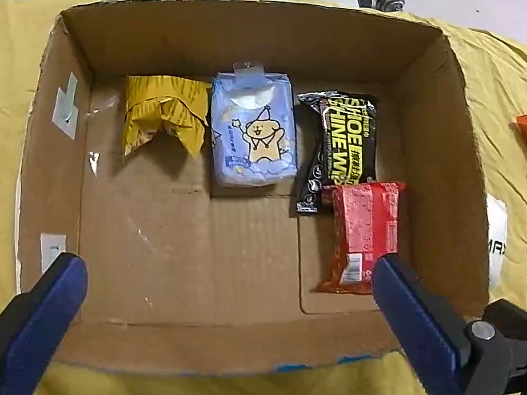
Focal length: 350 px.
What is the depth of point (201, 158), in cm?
31.1
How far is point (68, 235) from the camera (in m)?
0.259
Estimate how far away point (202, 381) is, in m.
0.255
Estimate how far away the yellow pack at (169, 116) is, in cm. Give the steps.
Real size ≈ 6.6 cm
Endpoints: (125, 114), (206, 118)
Apparent size = sqrt((206 - 125)^2 + (118 - 114)^2) = 81 px
Distance = focal length * real size / apparent size = 350 * 6.6 / 81 = 28.5 cm
